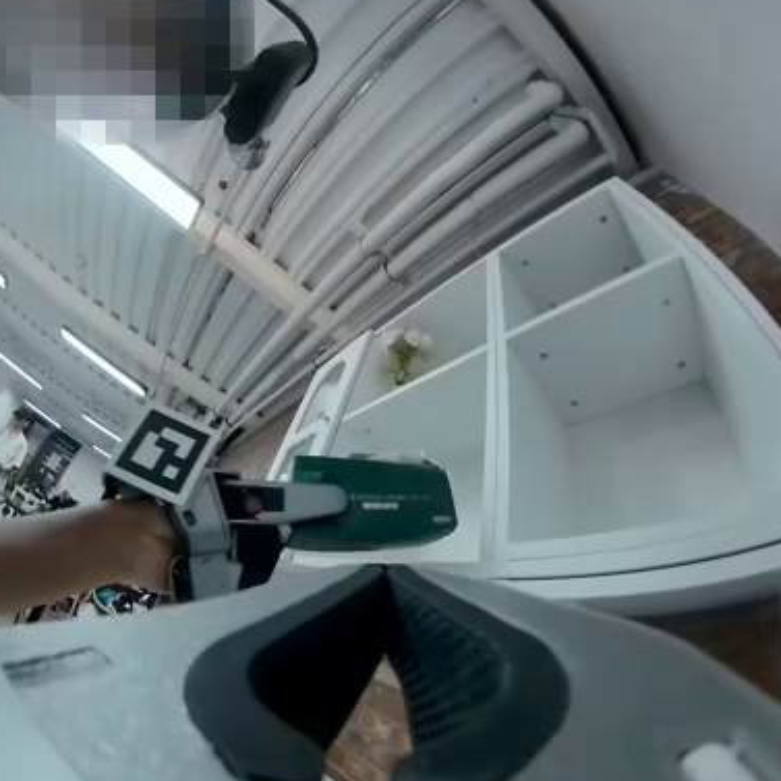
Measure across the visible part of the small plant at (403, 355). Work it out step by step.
Real size ≈ 14.9 cm
Opposite edges: (391, 380), (416, 330)
Apparent size = sqrt((416 - 391)^2 + (380 - 330)^2) = 56 px
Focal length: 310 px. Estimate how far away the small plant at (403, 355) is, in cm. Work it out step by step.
Depth = focal length * real size / apparent size = 310 * 14.9 / 56 = 82.5 cm
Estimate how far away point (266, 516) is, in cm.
21.8
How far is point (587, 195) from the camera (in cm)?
49.6
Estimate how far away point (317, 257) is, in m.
1.905
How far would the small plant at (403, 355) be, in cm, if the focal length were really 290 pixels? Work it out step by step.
Depth = focal length * real size / apparent size = 290 * 14.9 / 56 = 77.2 cm
